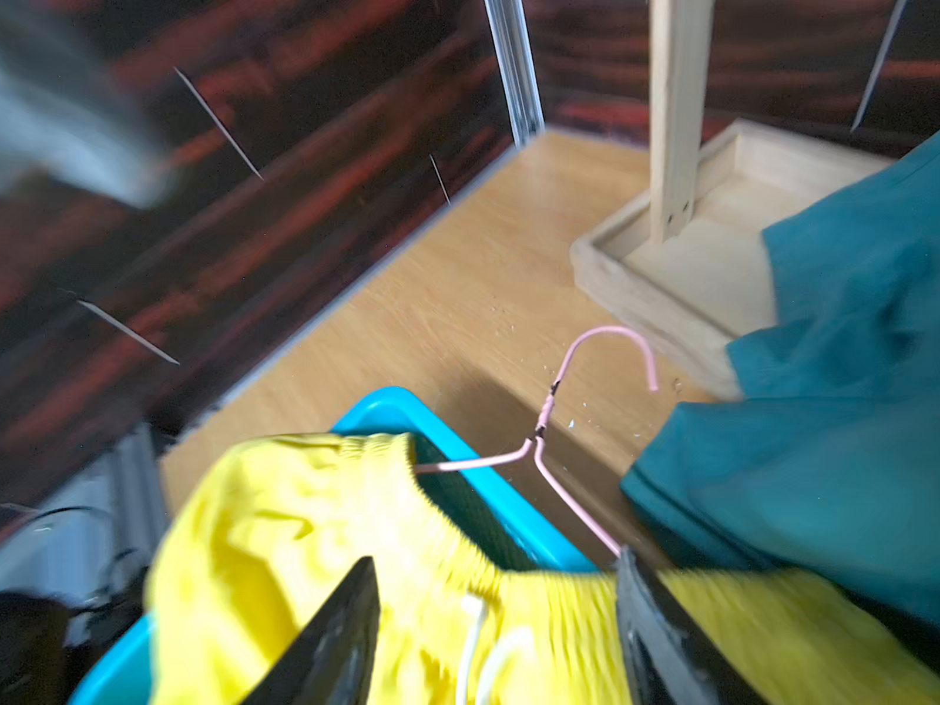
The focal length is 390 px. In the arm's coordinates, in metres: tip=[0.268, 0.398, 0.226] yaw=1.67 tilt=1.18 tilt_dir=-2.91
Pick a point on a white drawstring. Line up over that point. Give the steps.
White drawstring: pixel (517, 640)
Going straight down, the gripper lands at: (554, 630)
Offset right in the picture ≈ -0.017 m
Offset up in the picture ≈ -0.002 m
Picture right, in the arm's axes = (cos(yaw), sin(yaw)) = (cos(1.67), sin(1.67)) = (-0.099, 0.995)
Picture up, in the arm's axes = (-sin(yaw), cos(yaw)) = (-0.995, -0.099)
Move = offset right × picture right + offset up × picture up = -0.017 × (-0.099, 0.995) + (-0.002) × (-0.995, -0.099) = (0.004, -0.017) m
New position = tip + move = (0.268, 0.398) + (0.004, -0.017) = (0.272, 0.381) m
Length of the move = √(0.004² + (-0.017)²) = 0.017 m
Lined up before the move (within 0.02 m)? 0.017 < 0.02, so yes
